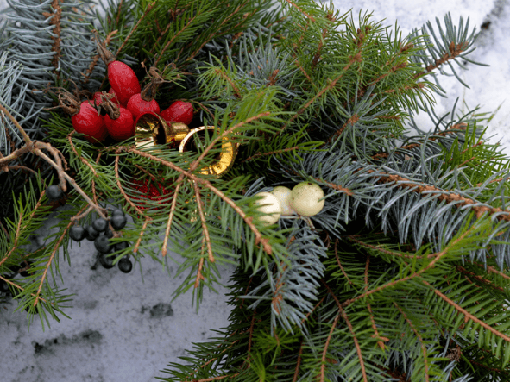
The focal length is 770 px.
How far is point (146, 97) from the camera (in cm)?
37.5
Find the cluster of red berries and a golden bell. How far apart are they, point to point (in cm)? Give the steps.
Cluster of red berries: pixel (122, 108), depth ≈ 37.4 cm
Golden bell: pixel (223, 153), depth ≈ 35.9 cm
Difference in the image plane ≈ 5.5 cm
Depth difference = 37.4 - 35.9 = 1.5 cm
Distance = sqrt(difference in the image plane^2 + depth difference^2) = sqrt(5.5^2 + 1.5^2) = 5.7 cm
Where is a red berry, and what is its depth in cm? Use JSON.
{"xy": [122, 81], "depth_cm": 37.9}
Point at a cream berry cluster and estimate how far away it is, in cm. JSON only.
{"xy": [290, 202], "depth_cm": 35.5}
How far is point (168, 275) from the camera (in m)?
0.459
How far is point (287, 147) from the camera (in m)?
0.366
